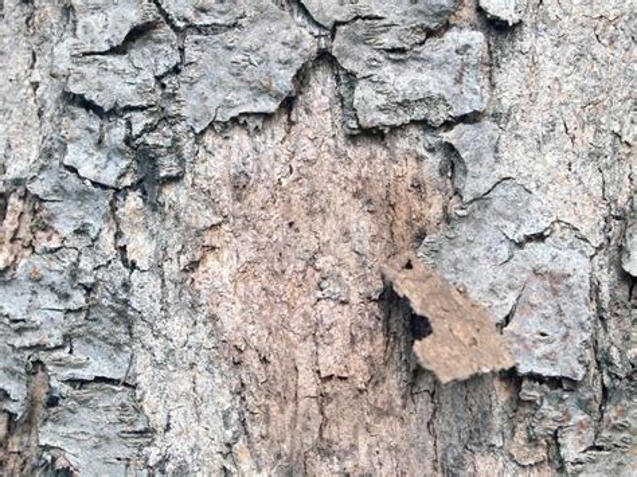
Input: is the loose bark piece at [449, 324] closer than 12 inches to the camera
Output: No
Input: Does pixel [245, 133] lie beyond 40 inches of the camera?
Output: No
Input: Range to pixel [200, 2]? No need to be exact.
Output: 17 inches
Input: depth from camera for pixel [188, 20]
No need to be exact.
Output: 17 inches
